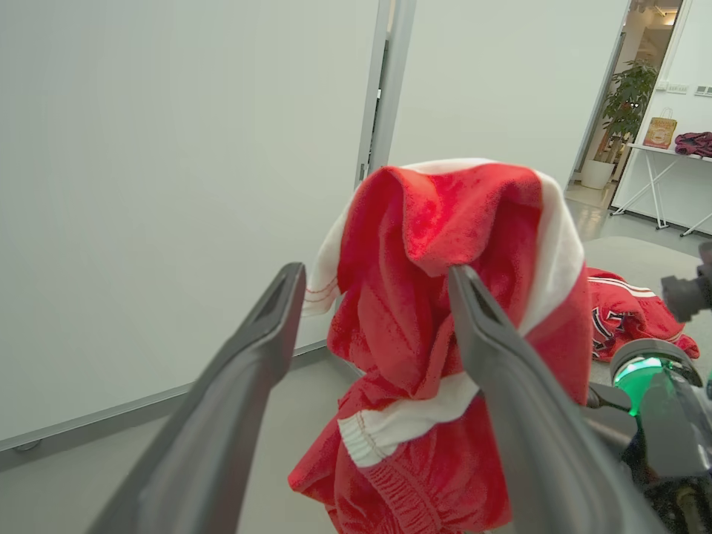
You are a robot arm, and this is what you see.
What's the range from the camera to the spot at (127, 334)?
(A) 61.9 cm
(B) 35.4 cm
(A)
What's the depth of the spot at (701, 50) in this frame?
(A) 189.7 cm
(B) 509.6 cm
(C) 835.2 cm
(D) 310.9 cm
(D)
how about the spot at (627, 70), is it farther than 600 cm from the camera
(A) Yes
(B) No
(B)
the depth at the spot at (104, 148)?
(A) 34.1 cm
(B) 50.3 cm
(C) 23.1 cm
(B)
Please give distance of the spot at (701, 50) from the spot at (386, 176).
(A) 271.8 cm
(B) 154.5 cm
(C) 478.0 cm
(C)
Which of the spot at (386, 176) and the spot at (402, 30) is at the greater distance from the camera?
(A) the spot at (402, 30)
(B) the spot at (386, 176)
(A)
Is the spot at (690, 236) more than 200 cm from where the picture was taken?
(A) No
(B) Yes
(B)
